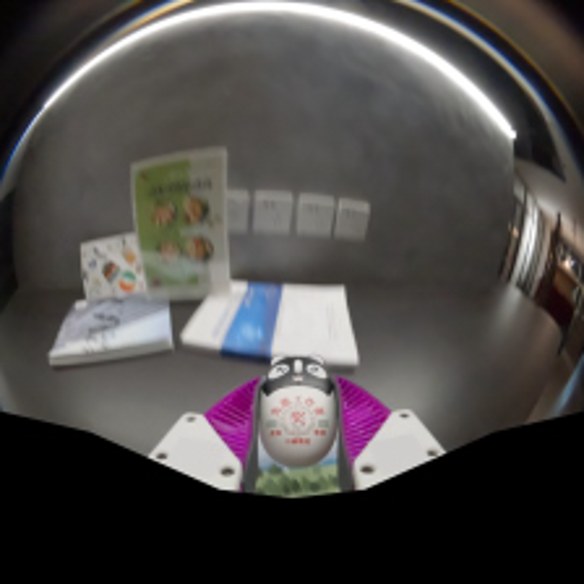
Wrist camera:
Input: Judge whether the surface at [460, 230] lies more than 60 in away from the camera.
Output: no
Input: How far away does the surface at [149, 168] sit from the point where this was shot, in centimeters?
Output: approximately 33.8 cm
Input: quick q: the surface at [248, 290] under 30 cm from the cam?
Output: no
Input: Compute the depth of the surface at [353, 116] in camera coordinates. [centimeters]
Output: approximately 42.6 cm
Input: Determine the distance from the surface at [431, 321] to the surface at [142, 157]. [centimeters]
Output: approximately 83.1 cm
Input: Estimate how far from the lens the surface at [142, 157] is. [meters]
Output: approximately 0.377 m
